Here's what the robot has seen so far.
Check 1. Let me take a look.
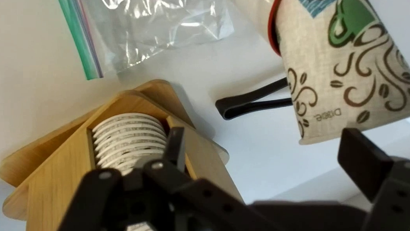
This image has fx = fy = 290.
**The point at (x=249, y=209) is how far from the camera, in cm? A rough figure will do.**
9

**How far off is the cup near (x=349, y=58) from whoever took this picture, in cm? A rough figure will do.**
17

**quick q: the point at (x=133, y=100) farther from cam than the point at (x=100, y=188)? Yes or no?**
Yes.

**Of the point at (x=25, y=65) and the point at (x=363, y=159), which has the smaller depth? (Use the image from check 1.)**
point at (x=363, y=159)

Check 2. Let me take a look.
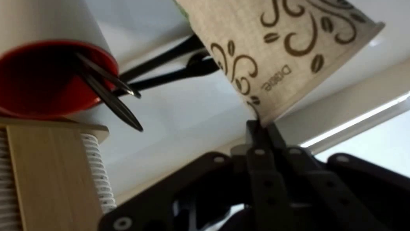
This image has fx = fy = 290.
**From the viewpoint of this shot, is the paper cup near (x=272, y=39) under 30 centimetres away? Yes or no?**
Yes.

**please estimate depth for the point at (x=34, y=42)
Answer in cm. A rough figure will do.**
17

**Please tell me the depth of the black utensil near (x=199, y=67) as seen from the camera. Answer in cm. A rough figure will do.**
45

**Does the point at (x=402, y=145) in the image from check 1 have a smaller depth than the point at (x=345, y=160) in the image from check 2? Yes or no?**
No.

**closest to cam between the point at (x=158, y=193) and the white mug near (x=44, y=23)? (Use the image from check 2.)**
point at (x=158, y=193)

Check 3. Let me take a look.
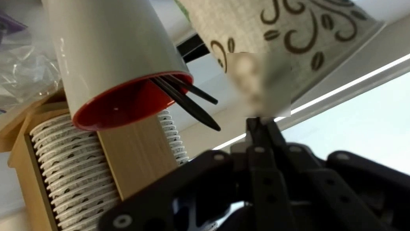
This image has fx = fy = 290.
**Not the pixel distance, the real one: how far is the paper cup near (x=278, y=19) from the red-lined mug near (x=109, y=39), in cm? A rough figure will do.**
10

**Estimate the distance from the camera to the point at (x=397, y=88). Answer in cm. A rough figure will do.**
96

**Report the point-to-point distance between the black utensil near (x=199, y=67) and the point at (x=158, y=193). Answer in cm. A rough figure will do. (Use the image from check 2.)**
37

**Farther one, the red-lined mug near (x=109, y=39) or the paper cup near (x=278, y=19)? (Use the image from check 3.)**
red-lined mug

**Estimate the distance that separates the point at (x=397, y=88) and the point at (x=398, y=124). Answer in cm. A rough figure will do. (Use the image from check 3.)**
12

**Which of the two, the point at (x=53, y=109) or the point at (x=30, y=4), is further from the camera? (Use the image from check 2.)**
point at (x=53, y=109)

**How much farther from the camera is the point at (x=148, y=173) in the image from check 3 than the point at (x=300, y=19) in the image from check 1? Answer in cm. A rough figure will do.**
20

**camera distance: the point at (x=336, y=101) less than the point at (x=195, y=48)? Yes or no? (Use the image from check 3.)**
No.

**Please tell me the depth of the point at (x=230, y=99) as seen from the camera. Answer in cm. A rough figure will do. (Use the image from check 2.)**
67

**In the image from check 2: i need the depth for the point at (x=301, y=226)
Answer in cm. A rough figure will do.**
9

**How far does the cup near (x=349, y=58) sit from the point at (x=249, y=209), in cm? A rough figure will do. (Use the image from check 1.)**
13

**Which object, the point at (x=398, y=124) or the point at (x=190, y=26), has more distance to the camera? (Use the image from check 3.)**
point at (x=398, y=124)

